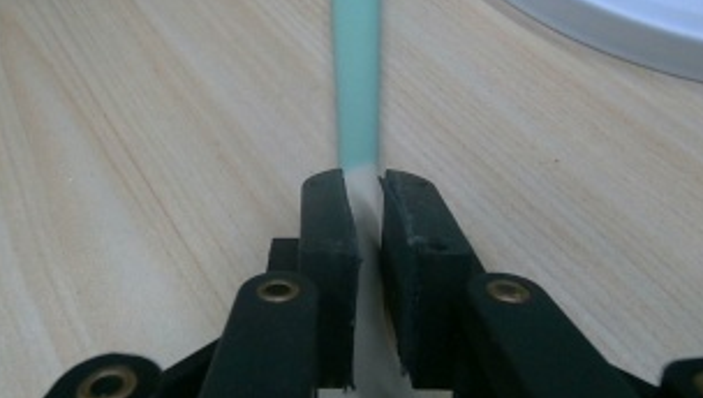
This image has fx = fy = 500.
Quick one: depth of pixel 301,31? Answer in centimetres. 14.9 centimeters.
Quick one: depth of pixel 438,144? Answer in centimetres. 12.9 centimeters.
Quick one: depth of pixel 181,301? Answer in centimetres. 11.1 centimeters.
Quick one: depth of pixel 137,285? Answer in centimetres. 11.3 centimeters.
